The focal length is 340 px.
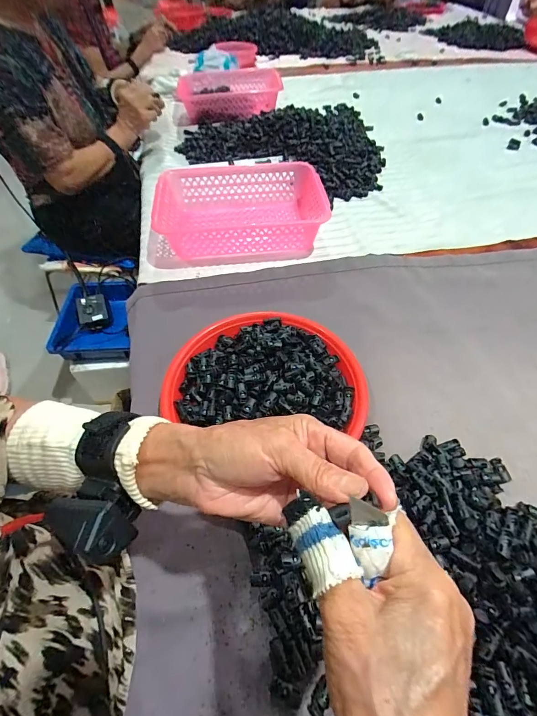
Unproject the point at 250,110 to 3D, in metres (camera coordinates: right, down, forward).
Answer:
(-0.054, -0.753, 1.041)

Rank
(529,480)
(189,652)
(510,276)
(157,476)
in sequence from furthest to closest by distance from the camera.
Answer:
(510,276), (529,480), (189,652), (157,476)

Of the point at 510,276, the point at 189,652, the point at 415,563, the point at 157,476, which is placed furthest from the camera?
the point at 510,276

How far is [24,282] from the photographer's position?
171.5 cm

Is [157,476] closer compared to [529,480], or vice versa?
[157,476]

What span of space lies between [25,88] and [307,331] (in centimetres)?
75.9

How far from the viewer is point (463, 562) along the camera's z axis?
0.312 metres

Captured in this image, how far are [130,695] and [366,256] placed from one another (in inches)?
25.52

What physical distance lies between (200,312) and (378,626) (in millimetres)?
488

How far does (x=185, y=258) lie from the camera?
0.641 m

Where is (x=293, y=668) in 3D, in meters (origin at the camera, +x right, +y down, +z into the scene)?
(0.021, 0.268, 0.296)

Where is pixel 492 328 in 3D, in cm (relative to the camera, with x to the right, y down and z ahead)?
(34.9, -4.6, 53.3)

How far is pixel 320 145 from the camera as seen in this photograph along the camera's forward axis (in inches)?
33.19

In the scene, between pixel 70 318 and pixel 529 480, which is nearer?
pixel 529 480

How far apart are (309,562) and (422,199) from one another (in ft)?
2.669

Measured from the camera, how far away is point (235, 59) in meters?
1.254

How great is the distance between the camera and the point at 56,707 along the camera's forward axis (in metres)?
0.241

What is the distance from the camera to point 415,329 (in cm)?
53.3

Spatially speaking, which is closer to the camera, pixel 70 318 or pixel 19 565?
pixel 19 565

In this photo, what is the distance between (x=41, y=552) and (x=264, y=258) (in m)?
0.544

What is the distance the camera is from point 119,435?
23.8 centimetres

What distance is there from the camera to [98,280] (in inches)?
39.50

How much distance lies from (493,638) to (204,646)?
247mm
